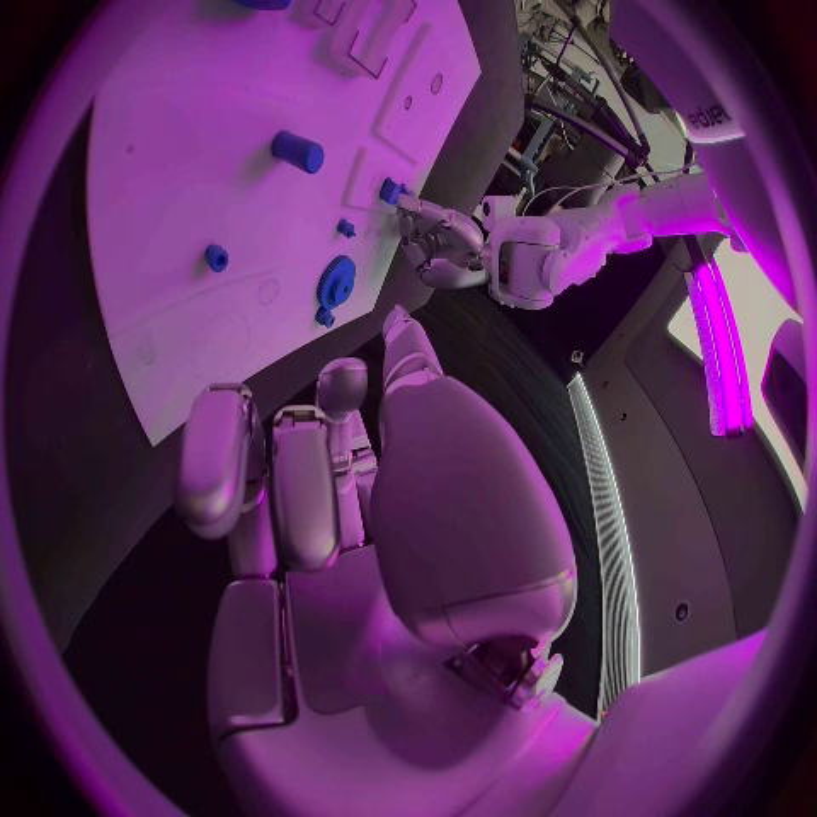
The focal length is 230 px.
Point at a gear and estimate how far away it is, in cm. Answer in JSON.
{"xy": [339, 278], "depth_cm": 25.6}
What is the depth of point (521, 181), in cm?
110.3
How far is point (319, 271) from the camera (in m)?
0.236
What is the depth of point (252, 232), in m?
0.128
